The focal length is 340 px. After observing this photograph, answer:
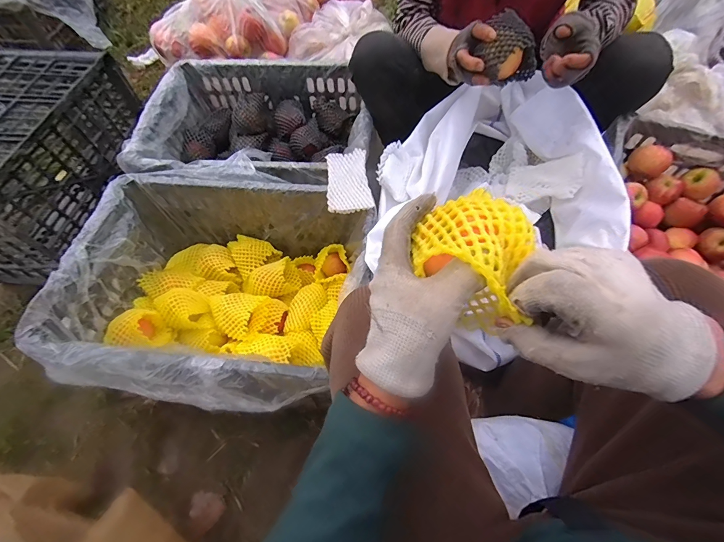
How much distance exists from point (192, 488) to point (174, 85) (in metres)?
0.873

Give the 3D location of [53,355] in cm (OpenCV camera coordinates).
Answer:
(-42.6, 11.7, 47.6)

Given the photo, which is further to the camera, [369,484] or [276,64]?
[276,64]

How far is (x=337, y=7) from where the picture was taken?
3.825 feet

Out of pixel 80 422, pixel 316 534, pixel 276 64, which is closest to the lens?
pixel 316 534

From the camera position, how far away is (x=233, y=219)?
28.43 inches

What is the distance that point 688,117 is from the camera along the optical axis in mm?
915

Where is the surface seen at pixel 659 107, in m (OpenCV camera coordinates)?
(0.853, -0.470, 0.989)

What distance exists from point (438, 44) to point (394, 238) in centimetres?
58.4

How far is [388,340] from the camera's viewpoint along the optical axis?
231 millimetres

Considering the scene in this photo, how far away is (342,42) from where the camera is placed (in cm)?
109.4

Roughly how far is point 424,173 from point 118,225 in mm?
574

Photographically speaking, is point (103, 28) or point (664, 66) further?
point (103, 28)

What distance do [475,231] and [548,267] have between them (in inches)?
1.95

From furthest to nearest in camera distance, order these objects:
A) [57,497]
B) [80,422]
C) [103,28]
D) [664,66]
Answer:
[103,28]
[80,422]
[664,66]
[57,497]

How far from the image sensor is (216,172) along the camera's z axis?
655 mm

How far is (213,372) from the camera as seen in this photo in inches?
18.27

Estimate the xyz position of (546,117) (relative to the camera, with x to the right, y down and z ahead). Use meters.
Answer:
(0.351, -0.293, 0.657)

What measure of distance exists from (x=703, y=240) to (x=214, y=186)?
0.983 m

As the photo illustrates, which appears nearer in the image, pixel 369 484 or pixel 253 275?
pixel 369 484

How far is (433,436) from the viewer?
11.12 inches

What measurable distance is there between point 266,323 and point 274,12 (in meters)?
1.014

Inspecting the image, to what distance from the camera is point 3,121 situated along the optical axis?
71.1 cm
